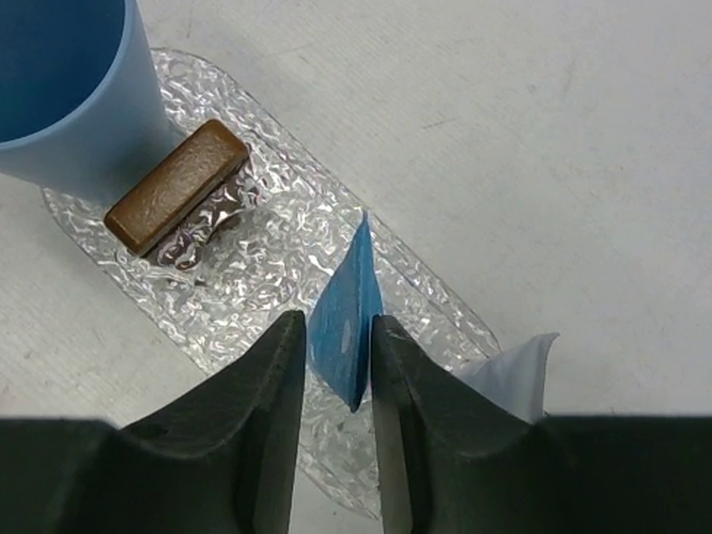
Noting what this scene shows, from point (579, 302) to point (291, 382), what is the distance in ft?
0.76

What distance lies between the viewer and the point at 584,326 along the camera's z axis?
0.31m

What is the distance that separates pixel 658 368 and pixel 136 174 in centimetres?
28.1

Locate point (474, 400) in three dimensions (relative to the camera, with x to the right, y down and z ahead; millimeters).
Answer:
(18, 21, 89)

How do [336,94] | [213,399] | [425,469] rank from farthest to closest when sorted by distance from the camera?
[336,94] > [213,399] > [425,469]

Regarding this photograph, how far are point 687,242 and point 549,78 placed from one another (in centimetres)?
12.0

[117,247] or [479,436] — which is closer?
[479,436]

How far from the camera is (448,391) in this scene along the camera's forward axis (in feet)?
0.30

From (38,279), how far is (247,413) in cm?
24.8

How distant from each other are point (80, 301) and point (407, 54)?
0.22 metres

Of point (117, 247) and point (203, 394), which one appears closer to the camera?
point (203, 394)

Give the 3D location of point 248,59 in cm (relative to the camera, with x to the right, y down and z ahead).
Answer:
(-5.8, -11.3, 30.8)

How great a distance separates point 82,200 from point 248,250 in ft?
0.29

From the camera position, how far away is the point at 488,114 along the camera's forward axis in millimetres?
318

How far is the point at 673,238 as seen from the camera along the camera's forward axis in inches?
12.59

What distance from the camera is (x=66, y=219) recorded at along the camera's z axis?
0.29 m

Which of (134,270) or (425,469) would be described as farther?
(134,270)

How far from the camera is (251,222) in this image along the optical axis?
0.29m

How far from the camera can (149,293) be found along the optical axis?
287 mm

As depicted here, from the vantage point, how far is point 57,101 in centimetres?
27.2

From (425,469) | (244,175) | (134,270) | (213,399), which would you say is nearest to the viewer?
(425,469)

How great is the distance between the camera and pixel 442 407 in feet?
0.28

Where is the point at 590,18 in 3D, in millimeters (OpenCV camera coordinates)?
(136, -145, 331)
